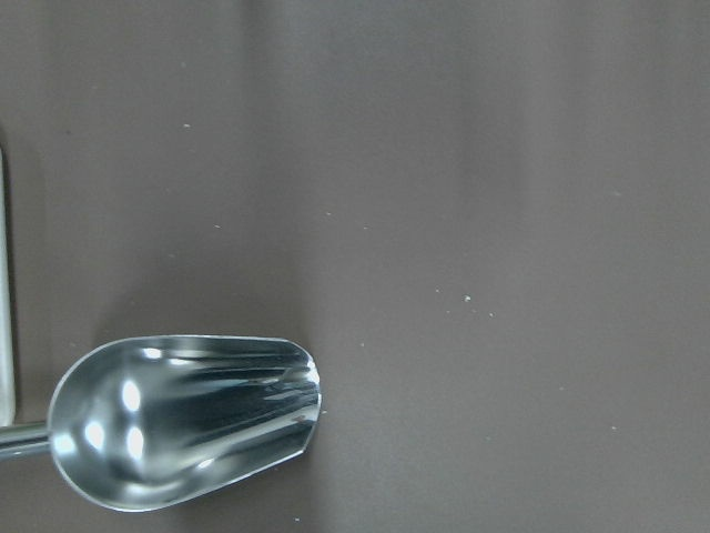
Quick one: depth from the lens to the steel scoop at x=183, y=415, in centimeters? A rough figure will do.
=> 31
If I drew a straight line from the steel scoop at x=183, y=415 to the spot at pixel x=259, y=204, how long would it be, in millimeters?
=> 135
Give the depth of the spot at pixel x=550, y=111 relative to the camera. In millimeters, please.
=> 310
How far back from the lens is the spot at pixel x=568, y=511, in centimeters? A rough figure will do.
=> 32
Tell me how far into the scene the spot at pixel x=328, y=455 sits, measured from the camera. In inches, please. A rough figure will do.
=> 13
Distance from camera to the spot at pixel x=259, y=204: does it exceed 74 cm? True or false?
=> False.
